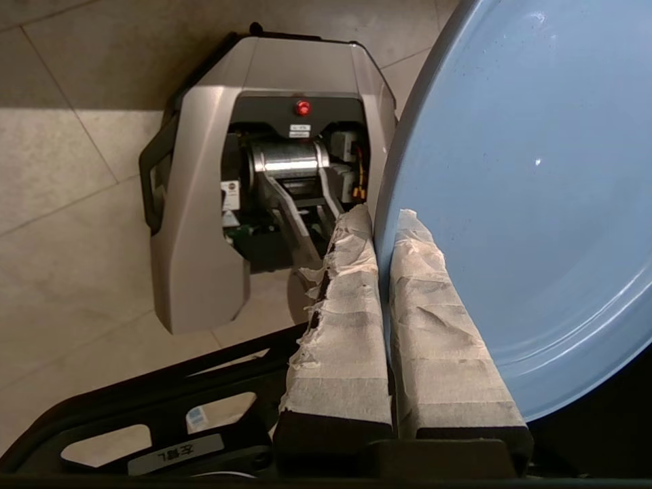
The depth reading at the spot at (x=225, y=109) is 772 millimeters.
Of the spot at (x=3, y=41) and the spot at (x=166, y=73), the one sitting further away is the spot at (x=166, y=73).
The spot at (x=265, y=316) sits 1284 millimeters from the camera.
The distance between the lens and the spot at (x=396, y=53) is 1131 millimeters.
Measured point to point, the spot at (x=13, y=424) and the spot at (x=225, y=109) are 965 millimeters apart.
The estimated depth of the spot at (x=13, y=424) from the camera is 1103 millimeters.
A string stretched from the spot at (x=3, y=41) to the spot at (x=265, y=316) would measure 845 millimeters.
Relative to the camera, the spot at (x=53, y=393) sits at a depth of 1114 millimeters.
